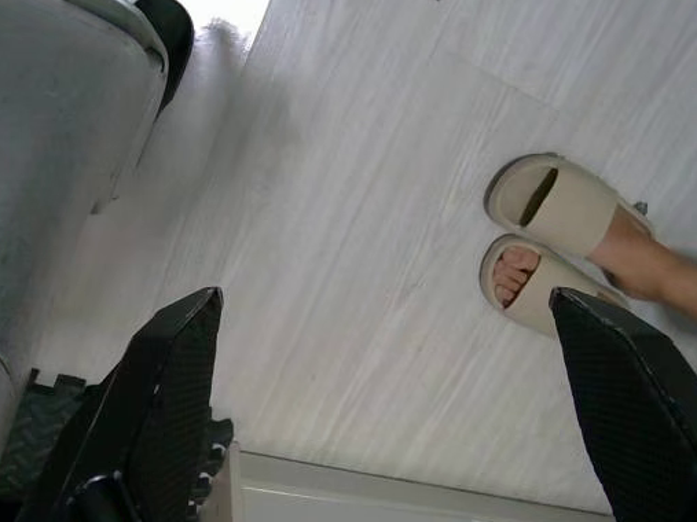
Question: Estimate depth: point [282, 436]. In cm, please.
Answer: 74.2 cm

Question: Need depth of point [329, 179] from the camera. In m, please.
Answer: 0.627 m

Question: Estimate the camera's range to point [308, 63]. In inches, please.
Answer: 22.7 in

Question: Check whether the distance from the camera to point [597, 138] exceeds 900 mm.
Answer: Nope

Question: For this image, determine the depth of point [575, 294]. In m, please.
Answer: 0.106 m

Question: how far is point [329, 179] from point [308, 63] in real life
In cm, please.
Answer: 12.6 cm

